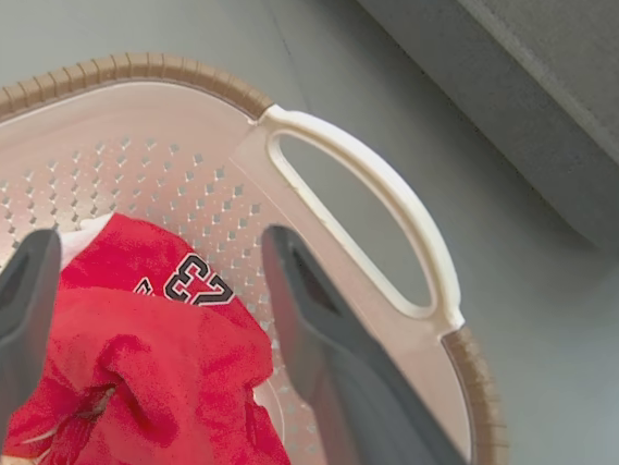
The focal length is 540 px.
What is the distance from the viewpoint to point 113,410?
8.05 inches

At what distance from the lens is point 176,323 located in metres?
0.24

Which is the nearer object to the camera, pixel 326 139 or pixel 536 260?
pixel 326 139

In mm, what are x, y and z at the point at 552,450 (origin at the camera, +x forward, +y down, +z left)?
(413, 147, -161)

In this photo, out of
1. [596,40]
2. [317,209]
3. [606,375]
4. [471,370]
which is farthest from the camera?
[606,375]

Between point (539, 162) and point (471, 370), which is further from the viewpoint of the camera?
point (539, 162)

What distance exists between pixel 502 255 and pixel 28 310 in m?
0.43

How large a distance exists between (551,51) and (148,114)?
24.8cm

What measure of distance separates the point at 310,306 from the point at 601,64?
32.2 centimetres

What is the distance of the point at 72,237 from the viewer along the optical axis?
28.4 centimetres

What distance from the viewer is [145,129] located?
9.60 inches

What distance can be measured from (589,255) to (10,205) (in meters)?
0.44

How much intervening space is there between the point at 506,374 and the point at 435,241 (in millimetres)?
249

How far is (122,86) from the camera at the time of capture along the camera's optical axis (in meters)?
0.22

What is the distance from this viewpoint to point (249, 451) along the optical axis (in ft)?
0.87

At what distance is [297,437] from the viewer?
290mm

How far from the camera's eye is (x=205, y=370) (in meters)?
0.24

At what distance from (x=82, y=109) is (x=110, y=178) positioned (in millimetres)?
57

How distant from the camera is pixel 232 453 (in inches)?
9.98

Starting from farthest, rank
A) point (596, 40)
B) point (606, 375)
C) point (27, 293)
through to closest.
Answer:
point (606, 375), point (596, 40), point (27, 293)

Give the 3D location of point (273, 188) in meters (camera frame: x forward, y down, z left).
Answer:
(0.248, -0.020, 0.016)

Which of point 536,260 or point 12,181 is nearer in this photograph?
point 12,181

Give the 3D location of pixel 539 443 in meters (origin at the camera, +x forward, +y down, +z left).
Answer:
(0.411, 0.143, -0.152)
